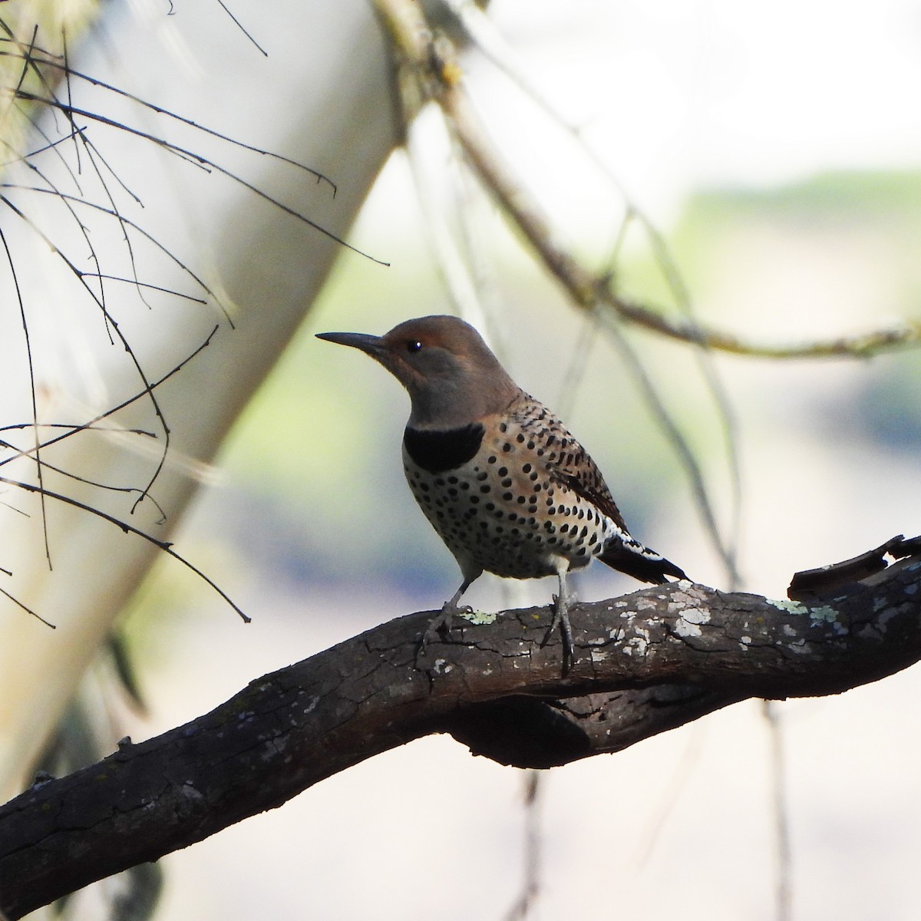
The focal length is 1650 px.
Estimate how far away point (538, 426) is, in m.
0.810
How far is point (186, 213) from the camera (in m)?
0.876
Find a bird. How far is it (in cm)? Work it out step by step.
Position in the image: (499, 470)
Endpoints: (391, 330), (571, 661)
Span in pixels = sqrt((571 - 391)**2 + (661 - 330)**2) = 377 px
True span ~ 18.5 cm
Depth = focal length * true span / span in pixels = 1650 * 18.5 / 377 = 81.0 cm
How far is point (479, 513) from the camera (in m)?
0.790
